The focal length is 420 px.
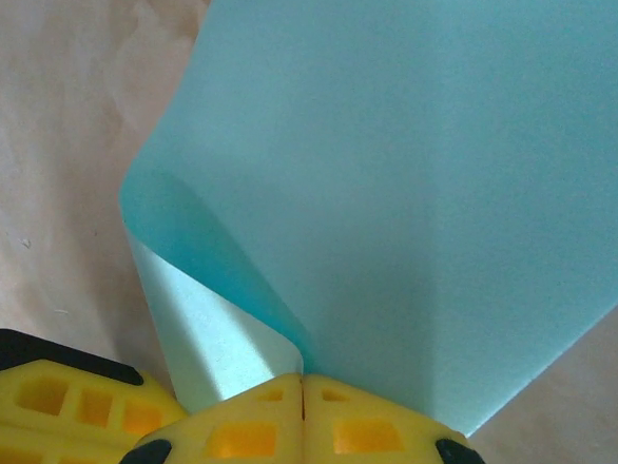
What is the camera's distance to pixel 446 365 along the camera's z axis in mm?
76

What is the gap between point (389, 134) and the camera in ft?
0.251

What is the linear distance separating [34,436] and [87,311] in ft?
0.197

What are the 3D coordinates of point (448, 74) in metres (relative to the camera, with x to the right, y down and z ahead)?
(0.024, -0.027, 0.071)

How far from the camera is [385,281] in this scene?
0.079m

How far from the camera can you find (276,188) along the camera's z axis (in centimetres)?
9.0

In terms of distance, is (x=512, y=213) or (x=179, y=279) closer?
(x=512, y=213)

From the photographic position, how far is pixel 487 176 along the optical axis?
6.9cm

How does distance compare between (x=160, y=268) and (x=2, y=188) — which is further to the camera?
(x=2, y=188)

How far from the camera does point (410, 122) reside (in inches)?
2.93

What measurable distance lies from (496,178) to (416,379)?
4.0 centimetres

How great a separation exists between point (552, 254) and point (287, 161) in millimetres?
52

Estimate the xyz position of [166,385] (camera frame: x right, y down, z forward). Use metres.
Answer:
(-0.043, 0.046, 0.121)

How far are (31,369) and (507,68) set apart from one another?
0.391 ft

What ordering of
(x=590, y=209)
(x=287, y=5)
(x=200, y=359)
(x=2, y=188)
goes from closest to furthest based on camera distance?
1. (x=590, y=209)
2. (x=287, y=5)
3. (x=200, y=359)
4. (x=2, y=188)

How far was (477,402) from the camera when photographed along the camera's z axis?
0.074 meters

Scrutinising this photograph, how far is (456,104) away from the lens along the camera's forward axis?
0.231 ft

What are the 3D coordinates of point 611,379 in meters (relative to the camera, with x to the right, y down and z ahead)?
(0.046, 0.022, 0.063)

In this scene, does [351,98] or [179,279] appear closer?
[351,98]

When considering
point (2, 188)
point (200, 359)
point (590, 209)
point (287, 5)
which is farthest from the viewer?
point (2, 188)

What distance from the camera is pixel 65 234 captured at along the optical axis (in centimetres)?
14.1

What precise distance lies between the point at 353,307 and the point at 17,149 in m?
0.145

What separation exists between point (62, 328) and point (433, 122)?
5.79 inches
